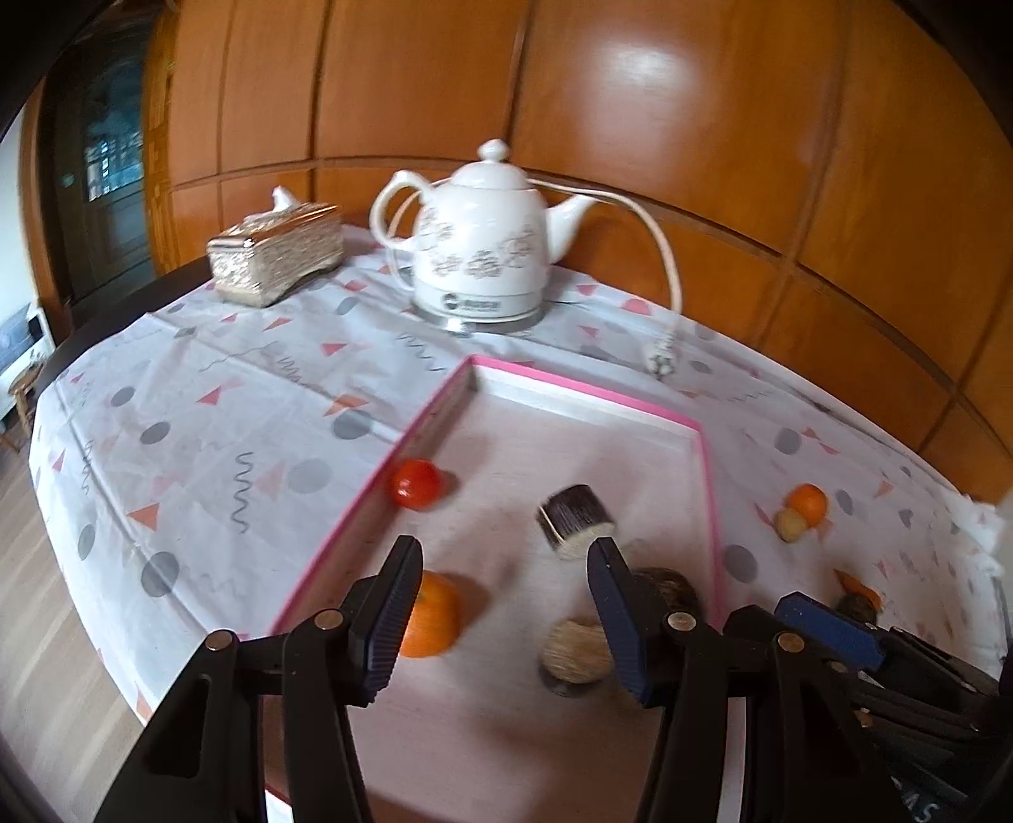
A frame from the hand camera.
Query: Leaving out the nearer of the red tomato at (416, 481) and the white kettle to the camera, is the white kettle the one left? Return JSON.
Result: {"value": "yes"}
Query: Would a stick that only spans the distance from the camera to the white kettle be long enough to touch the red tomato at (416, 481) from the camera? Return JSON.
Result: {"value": "yes"}
